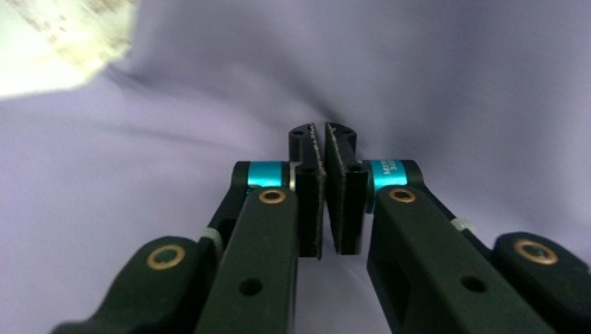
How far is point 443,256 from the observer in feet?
0.18

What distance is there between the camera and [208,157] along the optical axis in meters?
0.12

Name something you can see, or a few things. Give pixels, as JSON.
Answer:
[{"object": "purple fabric", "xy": [452, 84]}]

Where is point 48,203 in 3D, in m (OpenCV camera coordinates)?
(-0.088, 0.013, 0.107)

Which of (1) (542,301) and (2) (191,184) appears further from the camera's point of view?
(2) (191,184)

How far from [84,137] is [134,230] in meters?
0.05

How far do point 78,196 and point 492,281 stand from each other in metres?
0.13

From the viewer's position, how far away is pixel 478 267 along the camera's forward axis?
52 mm

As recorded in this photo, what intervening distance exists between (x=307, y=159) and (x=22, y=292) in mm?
98

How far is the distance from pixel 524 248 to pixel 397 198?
27 mm

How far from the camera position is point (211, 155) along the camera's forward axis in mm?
114

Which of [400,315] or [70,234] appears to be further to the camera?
[70,234]

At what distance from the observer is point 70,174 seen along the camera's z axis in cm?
11.2

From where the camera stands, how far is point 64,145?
0.12 metres

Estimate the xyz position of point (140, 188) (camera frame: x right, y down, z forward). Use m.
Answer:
(-0.057, 0.008, 0.111)

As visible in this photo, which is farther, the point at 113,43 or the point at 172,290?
the point at 113,43

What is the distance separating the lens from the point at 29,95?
128 mm

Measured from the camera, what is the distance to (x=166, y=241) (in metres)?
0.06
